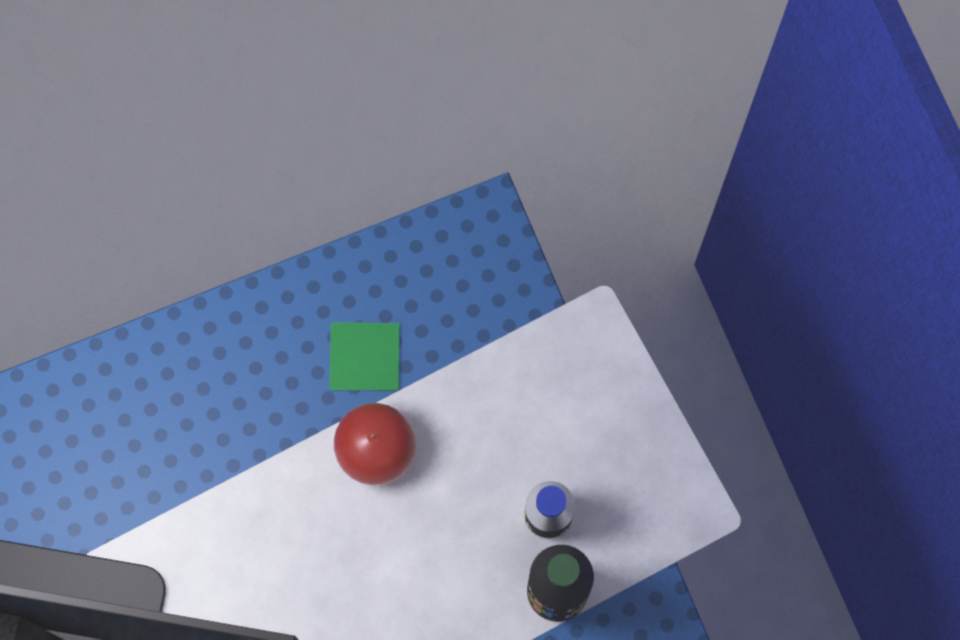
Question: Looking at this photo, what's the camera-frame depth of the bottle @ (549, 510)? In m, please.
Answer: ~2.25 meters

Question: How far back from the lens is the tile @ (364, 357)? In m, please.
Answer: ~2.39 meters

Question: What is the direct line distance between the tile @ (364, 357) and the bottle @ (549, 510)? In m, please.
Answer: ~0.28 meters

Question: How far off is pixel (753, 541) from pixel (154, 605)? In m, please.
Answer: ~1.16 meters

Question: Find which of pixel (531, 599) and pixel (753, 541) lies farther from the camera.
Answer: Pixel (753, 541)

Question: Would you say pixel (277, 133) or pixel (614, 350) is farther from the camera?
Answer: Pixel (277, 133)

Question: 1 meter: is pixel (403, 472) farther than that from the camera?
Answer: Yes

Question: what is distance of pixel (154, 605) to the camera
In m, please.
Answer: ~2.33 meters

